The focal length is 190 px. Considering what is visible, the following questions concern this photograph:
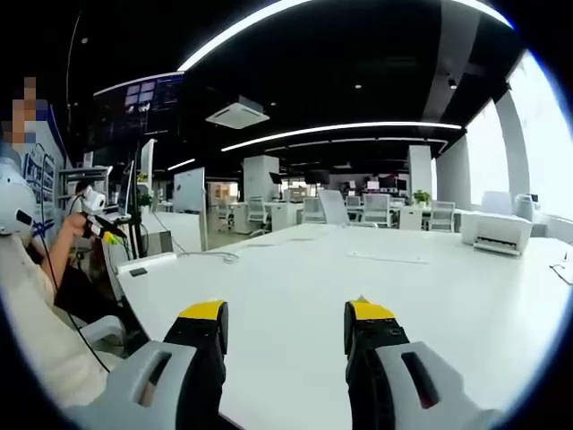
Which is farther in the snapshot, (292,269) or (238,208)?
(238,208)

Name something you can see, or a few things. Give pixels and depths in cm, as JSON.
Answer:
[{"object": "strip", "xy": [149, 262], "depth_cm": 47.0}, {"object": "table", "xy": [356, 292], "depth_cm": 36.2}]

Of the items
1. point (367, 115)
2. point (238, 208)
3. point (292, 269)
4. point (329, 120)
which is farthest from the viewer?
point (238, 208)

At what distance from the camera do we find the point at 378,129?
159.12 inches

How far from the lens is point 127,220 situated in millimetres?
627

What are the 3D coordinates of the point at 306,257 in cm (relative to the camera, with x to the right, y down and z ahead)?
(6.8, 13.1, 60.9)

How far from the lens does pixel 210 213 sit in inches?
194.21

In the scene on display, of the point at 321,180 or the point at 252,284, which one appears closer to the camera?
the point at 252,284

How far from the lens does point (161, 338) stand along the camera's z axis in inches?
7.62

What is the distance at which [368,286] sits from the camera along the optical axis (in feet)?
1.252

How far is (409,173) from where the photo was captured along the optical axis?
457.7cm

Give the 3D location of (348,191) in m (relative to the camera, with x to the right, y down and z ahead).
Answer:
(1.838, -0.777, 5.290)

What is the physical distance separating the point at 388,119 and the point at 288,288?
4324 millimetres

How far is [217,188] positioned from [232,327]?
17.091 ft

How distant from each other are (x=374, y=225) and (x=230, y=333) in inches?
67.80

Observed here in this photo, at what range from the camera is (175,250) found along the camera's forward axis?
1822 millimetres

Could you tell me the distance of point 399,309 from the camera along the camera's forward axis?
27.2 cm

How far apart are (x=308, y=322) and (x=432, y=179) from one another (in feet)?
19.443
